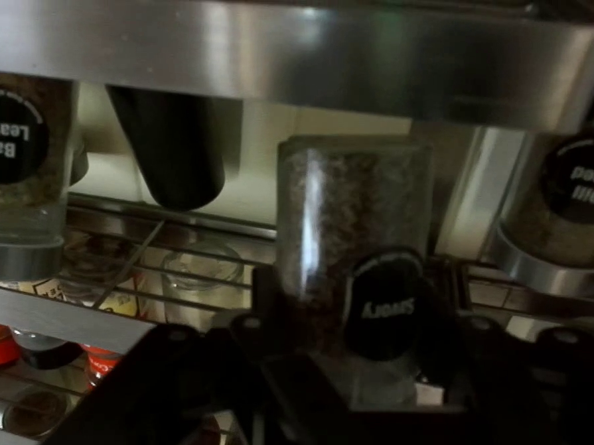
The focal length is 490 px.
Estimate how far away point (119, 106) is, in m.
0.18
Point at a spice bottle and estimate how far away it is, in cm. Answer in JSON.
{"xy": [336, 219], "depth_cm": 12.7}
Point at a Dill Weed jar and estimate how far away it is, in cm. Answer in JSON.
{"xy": [575, 198], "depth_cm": 15.8}
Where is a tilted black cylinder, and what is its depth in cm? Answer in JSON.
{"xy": [175, 152], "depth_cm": 20.1}
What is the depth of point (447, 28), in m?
0.11
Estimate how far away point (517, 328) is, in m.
0.21
